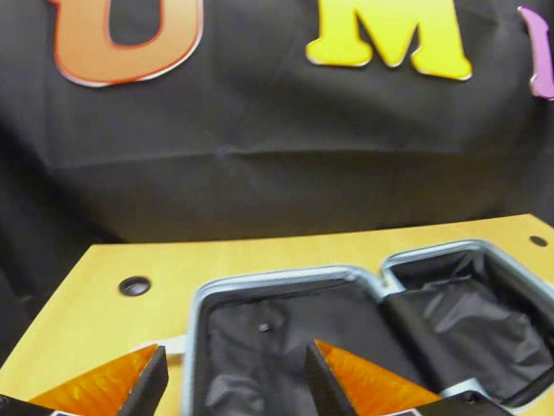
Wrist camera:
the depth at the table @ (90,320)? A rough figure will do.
Roughly 0.30 meters from the viewpoint.

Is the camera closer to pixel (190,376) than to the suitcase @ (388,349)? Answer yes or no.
yes

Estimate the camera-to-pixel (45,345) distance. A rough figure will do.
Depth: 0.24 meters.

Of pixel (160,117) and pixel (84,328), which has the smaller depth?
pixel (84,328)

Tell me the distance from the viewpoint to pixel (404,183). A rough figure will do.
That's 0.53 meters.

